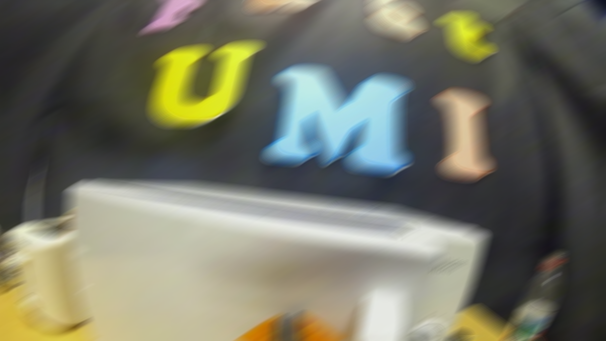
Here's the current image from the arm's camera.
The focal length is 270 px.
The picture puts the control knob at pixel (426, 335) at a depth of 154 mm.
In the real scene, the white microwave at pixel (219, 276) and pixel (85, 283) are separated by 173 mm, point to point.
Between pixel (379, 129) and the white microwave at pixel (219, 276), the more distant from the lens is pixel (379, 129).
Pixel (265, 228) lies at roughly 136 mm from the camera.
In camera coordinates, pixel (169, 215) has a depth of 149 mm.
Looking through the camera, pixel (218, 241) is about 140 mm away.
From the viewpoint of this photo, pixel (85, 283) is 174 mm away.
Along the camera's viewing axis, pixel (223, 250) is 139 mm out.
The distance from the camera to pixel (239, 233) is 138 mm.
